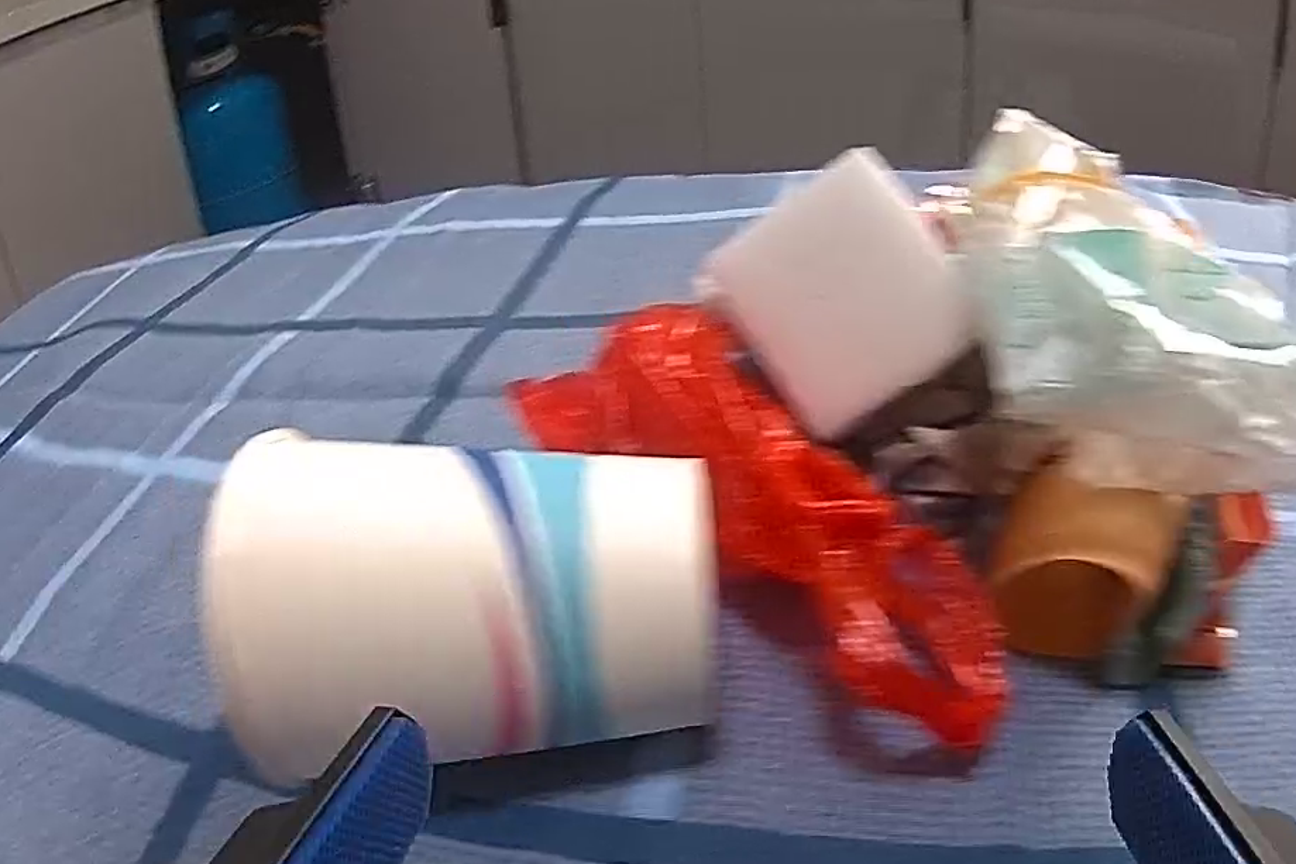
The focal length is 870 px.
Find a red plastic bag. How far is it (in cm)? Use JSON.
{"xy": [800, 510], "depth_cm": 16.2}
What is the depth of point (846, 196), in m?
0.208
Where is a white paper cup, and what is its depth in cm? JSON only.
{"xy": [525, 599], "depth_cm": 14.0}
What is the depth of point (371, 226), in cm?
44.8
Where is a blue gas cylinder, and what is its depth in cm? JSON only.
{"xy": [227, 109], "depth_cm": 137.6}
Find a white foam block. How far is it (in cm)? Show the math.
Position in the image: (838, 281)
Edge pixels: (779, 200), (907, 388)
Apparent size = √((907 - 779)² + (388 - 200)²) = 227 px
Real size ≈ 5.7 cm
Depth = focal length · real size / apparent size = 870 · 5.7 / 227 = 21.8 cm
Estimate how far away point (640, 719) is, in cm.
15.0
